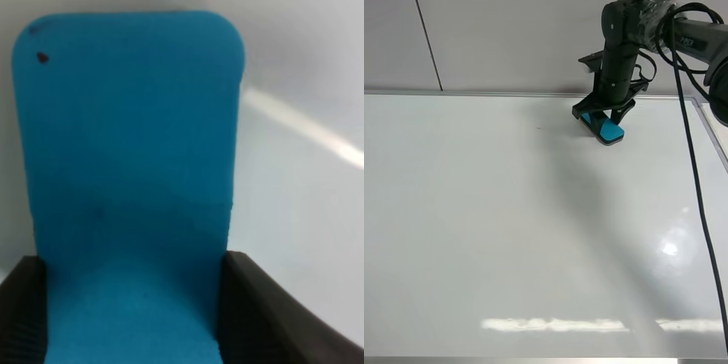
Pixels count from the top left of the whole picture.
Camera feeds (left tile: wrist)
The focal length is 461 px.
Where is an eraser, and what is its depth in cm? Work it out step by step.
Position in the image: (129, 151)
Edges: (27, 187), (232, 187)
Size in the image = 232 - 27 = 205 px
Real size ≈ 5.0 cm
Distance = focal length × real size / size in the image = 461 × 5.0 / 205 = 11.2 cm
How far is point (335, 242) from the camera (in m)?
0.13
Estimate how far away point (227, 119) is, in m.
0.11
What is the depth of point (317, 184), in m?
0.13
